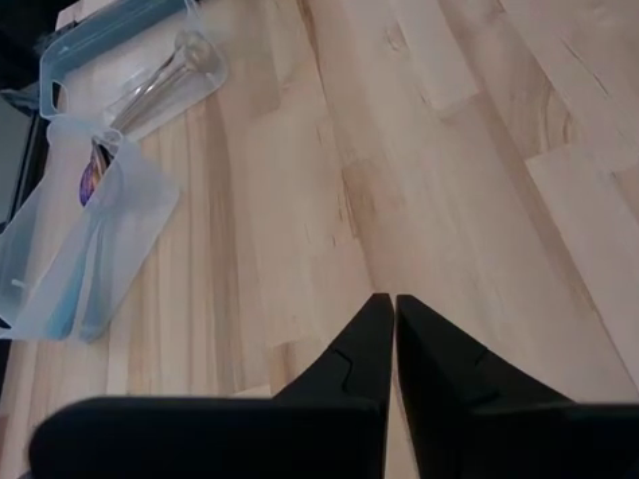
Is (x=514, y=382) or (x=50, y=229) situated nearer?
(x=514, y=382)

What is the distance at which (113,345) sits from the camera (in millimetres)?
414

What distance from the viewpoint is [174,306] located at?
0.403 m

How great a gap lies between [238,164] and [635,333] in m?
0.362

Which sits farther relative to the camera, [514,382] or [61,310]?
[61,310]

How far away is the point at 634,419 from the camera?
0.107 ft

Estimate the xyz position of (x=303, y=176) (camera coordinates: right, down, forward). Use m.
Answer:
(-0.014, -0.057, 0.403)

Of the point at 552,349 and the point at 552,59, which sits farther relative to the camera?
the point at 552,59

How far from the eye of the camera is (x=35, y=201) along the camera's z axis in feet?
1.846

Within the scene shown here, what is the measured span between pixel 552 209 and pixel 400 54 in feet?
0.717

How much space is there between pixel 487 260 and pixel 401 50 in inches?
9.29

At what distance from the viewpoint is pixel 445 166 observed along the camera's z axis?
1.130ft

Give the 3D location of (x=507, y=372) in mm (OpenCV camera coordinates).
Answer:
(29, 21, 65)

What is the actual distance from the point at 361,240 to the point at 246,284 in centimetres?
10.6

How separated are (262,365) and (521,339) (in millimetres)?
190

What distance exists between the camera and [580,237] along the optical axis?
278 millimetres

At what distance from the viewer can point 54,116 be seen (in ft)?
2.000

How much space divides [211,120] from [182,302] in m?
0.210

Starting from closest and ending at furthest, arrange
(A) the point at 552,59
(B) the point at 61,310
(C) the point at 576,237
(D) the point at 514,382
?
(D) the point at 514,382 < (C) the point at 576,237 < (A) the point at 552,59 < (B) the point at 61,310

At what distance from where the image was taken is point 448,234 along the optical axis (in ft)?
1.047

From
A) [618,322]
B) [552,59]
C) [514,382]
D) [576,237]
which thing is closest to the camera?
[514,382]

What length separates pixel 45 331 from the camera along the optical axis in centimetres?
39.1

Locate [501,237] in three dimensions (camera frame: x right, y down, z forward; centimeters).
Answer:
(13.0, -0.1, 30.2)
